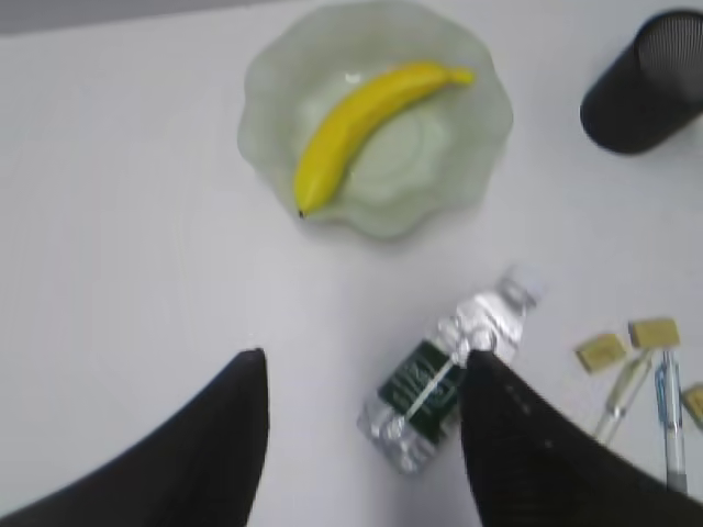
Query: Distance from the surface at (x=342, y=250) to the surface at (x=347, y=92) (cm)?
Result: 14.7 cm.
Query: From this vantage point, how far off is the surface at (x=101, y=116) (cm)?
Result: 48.6 cm.
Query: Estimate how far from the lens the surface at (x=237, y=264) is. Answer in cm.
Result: 45.3 cm.
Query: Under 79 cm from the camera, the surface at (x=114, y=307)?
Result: Yes.
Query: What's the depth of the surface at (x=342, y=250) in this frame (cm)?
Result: 45.4 cm.
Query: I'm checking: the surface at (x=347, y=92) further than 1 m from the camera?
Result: No.
